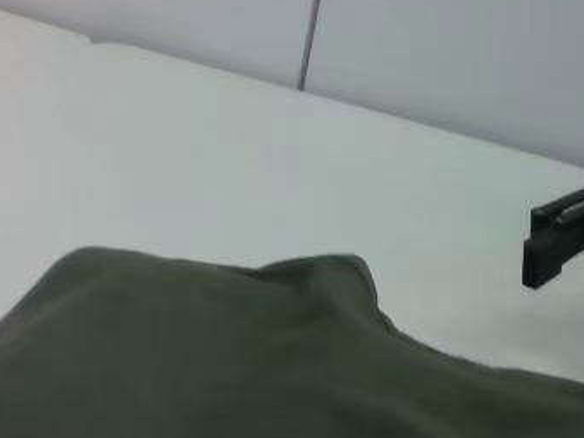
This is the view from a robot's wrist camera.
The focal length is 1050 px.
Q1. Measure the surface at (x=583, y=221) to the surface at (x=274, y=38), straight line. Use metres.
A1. They're about 0.476 metres apart.

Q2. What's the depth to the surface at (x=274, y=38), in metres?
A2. The depth is 0.852 metres.

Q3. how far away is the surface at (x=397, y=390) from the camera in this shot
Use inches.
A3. 14.5 inches or so.

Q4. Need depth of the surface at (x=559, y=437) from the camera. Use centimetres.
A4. Roughly 35.9 centimetres from the viewpoint.

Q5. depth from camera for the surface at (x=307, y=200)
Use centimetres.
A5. Estimated at 62.8 centimetres.

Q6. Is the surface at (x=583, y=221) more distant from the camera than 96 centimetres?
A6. No

